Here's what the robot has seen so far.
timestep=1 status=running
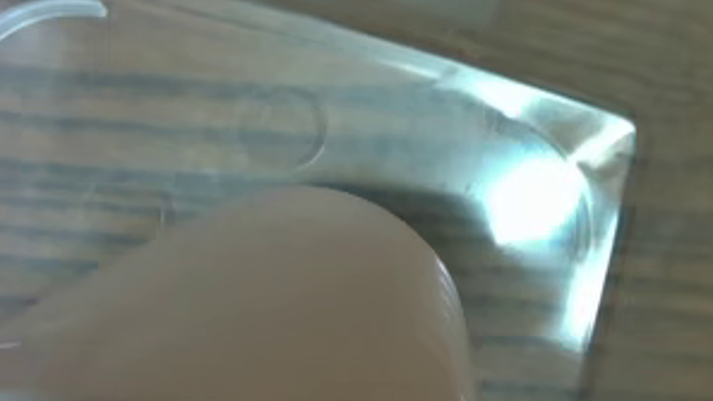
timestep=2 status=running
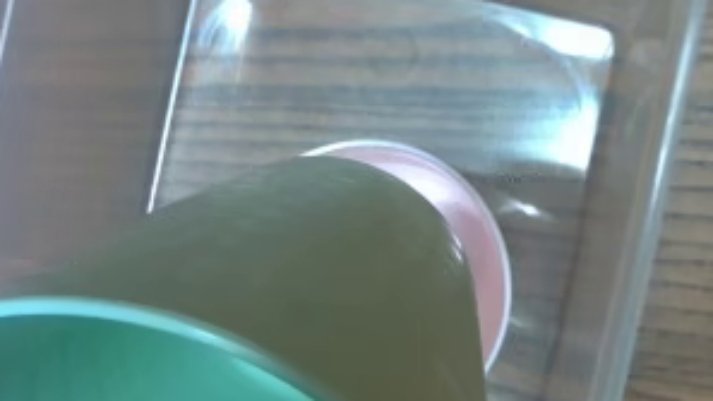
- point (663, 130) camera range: 7 inches
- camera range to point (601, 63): 11 inches
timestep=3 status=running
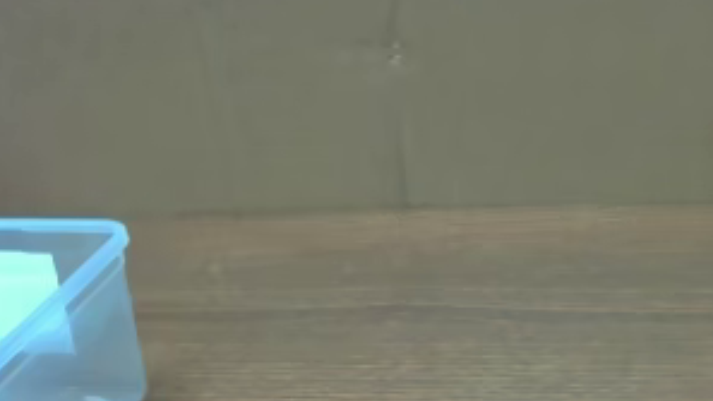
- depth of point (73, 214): 28 inches
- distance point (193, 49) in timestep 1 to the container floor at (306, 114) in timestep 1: 1 inch
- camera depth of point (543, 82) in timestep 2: 11 inches
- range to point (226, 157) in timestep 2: 12 inches
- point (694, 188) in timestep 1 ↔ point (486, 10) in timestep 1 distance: 3 inches
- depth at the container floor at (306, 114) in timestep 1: 7 inches
